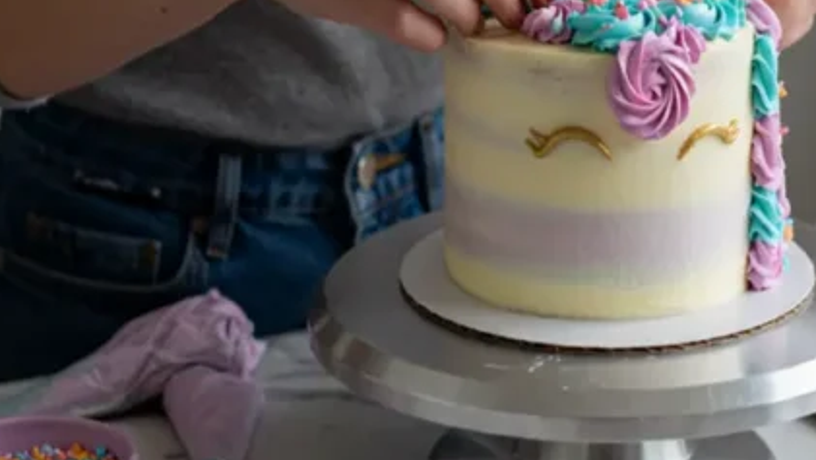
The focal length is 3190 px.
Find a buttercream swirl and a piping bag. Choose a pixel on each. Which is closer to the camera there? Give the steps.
Buttercream swirl: at (654, 82), depth ≈ 148.3 cm
Piping bag: at (185, 383), depth ≈ 166.8 cm
Comparison: 148.3 < 166.8
Answer: buttercream swirl
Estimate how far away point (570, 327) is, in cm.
152.0
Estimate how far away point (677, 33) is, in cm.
150.0
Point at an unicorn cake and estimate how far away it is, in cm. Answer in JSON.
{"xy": [619, 121], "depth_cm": 149.4}
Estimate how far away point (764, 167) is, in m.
1.557
